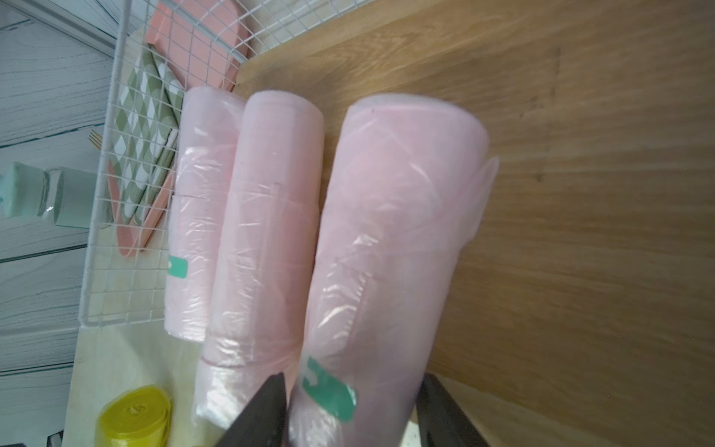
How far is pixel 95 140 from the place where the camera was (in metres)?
0.476

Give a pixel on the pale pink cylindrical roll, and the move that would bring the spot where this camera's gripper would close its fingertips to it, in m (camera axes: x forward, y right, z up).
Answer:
(390, 232), offset (-0.019, 0.011, 0.052)

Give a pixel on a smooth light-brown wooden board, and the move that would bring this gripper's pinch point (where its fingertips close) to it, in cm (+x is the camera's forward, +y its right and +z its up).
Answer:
(581, 232), offset (-1.2, 7.6, 5.2)

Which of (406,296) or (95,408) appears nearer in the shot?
(406,296)

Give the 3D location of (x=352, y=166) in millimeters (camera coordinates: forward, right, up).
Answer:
(86, 0, 22)

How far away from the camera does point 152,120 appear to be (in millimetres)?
279

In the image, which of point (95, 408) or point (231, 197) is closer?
point (231, 197)

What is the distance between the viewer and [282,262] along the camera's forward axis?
11.5 centimetres

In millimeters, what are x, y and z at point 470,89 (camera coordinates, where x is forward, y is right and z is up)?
(108, 51, 59)

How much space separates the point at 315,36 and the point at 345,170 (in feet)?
0.424

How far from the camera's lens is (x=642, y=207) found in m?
0.076

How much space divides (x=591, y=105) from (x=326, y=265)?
0.338 ft

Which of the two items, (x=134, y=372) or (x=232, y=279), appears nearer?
(x=232, y=279)

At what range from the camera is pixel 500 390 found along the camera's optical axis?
0.303 feet

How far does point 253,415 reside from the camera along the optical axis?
0.068 m

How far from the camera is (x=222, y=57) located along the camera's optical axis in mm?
232

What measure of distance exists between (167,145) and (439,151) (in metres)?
0.301

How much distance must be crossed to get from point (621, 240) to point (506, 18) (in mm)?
89

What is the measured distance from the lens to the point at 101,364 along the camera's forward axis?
1.279 ft
